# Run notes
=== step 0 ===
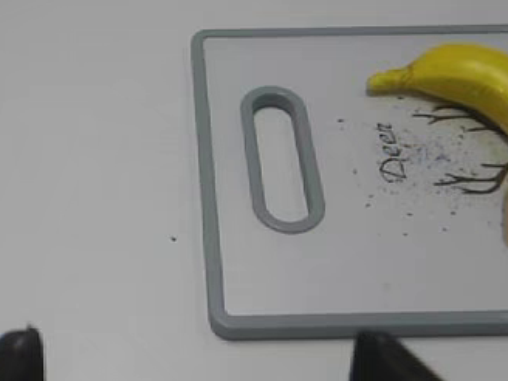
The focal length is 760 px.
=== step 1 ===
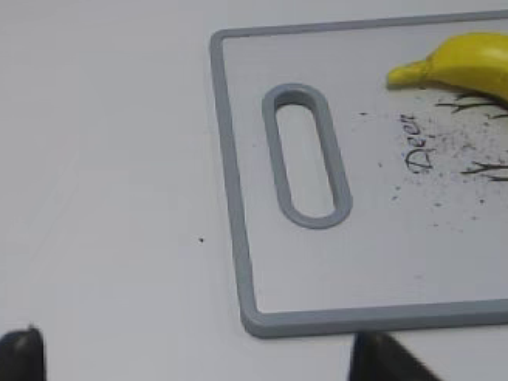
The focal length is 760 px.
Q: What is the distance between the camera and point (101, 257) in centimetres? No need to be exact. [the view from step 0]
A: about 39 cm
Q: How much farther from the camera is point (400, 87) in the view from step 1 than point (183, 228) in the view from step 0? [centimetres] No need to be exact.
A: 7 cm
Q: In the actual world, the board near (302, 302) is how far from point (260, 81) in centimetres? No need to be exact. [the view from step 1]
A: about 16 cm
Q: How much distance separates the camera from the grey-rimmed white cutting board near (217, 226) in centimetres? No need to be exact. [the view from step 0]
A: about 40 cm
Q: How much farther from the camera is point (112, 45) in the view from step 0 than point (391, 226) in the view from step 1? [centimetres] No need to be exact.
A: 9 cm
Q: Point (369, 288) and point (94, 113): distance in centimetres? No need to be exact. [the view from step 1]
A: about 20 cm
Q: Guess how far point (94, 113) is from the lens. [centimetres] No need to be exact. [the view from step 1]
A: about 46 cm
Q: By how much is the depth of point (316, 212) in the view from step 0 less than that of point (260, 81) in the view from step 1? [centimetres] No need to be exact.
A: 6 cm
